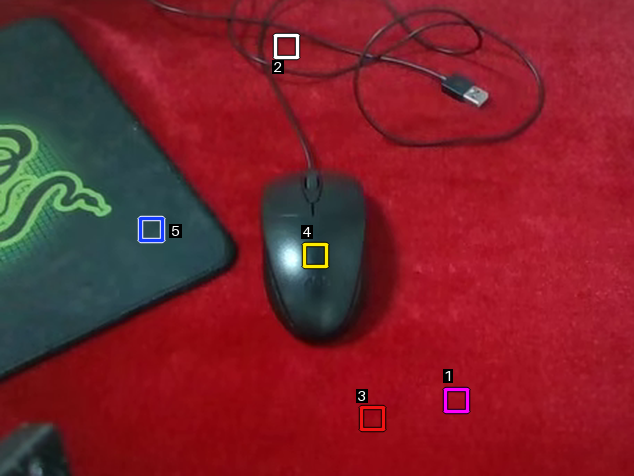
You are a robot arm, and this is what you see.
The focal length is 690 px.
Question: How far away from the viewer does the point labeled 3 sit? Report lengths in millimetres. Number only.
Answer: 356

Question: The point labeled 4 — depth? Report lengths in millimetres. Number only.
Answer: 383

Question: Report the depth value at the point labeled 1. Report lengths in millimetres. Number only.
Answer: 360

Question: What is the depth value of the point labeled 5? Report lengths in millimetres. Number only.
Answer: 436

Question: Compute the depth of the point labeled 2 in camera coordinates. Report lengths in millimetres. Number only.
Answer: 569

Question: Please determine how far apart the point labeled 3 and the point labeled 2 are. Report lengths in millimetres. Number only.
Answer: 332

